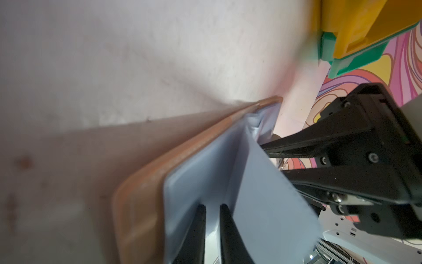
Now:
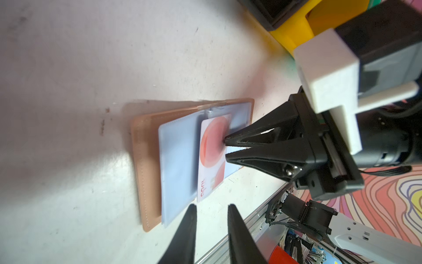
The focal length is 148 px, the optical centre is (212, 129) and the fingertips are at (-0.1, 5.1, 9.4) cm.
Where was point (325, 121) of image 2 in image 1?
[408, 139]
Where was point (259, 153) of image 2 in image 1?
[314, 179]
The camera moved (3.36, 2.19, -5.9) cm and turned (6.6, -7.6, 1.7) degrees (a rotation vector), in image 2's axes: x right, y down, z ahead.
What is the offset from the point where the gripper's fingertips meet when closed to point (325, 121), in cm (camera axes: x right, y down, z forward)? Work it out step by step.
Same point in image 1: (408, 139)
Lens distortion: small
Without the rotation = (408, 139) rotated by (-6.6, 7.6, -1.7) degrees = (478, 153)
Parallax in x = 478 − 325 = 153 px
Pixels from centre = 478 − 212 = 266 px
Depth = (focal length × move right − pixels from centre × move ahead) / parallax = (148 × 3.36 − 266 × (-5.9)) / 153 = (497.28 − (-1569.4)) / 153 = 2066.68 / 153 = 13.5 cm
Right of the camera = (x − centre x) × depth / focal length = (325 − 212) × 13.5 / 148 = 10.3 cm
Down from the camera = (y − centre y) × depth / focal length = (121 − 129) × 13.5 / 148 = -0.7 cm
Offset = (right, down, depth) − fingertips = (10.3, -0.7, 13.5) − (-0.1, 5.1, 9.4) = (10.4, -5.8, 4.1) cm
If I closed now, would that point be between the fingertips? no
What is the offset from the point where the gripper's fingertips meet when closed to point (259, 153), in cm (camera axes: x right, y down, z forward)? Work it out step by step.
Same point in image 1: (314, 179)
Lens distortion: small
Without the rotation = (314, 179) rotated by (-6.6, 7.6, -1.7) degrees = (355, 202)
Parallax in x = 355 − 259 = 96 px
Pixels from centre = 355 − 212 = 143 px
Depth = (focal length × move right − pixels from centre × move ahead) / parallax = (148 × 3.36 − 143 × (-5.9)) / 96 = (497.28 − (-843.7)) / 96 = 1340.98 / 96 = 14.0 cm
Right of the camera ≈ 4.5 cm
Down from the camera ≈ 2.1 cm
Offset = (right, down, depth) − fingertips = (4.5, 2.1, 14.0) − (-0.1, 5.1, 9.4) = (4.6, -3.0, 4.6) cm
If I closed now, would that point be between the fingertips? no
